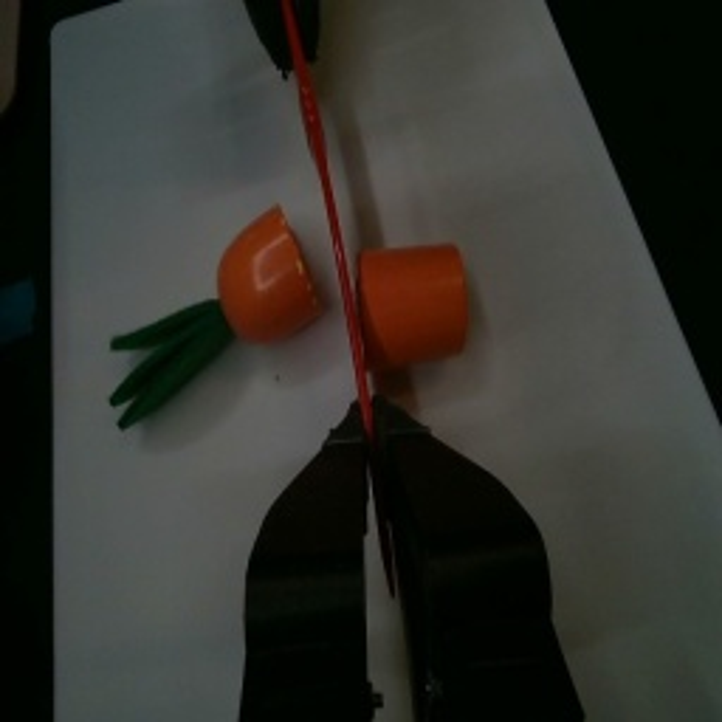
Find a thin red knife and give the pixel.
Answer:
(337, 255)

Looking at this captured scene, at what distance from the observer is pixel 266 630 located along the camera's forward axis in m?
0.069
